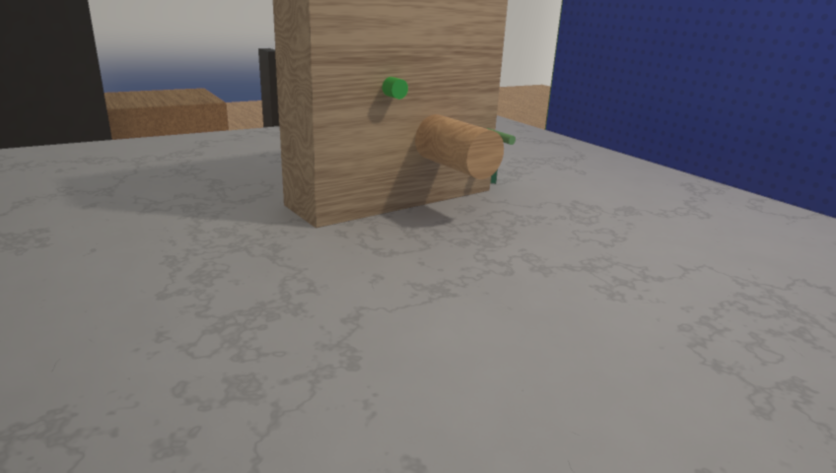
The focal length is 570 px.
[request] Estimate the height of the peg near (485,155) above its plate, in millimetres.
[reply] 67
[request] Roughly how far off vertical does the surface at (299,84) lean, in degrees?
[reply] 0
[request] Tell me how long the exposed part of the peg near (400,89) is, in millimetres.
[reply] 14
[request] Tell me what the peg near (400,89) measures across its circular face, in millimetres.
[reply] 15
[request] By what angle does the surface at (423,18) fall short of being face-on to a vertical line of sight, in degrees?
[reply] 90
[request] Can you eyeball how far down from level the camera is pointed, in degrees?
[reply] 23
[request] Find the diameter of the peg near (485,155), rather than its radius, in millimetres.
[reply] 39
